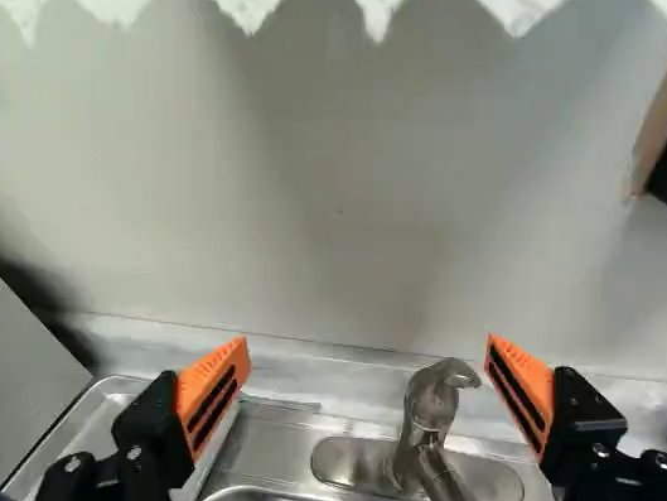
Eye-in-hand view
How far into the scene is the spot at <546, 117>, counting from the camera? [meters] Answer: 0.209
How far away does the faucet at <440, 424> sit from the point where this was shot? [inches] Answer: 9.6
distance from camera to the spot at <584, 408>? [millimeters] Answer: 95
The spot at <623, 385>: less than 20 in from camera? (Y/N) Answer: Y.
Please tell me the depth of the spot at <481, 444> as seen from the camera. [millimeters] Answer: 356
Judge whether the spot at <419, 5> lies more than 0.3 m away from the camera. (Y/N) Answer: N.
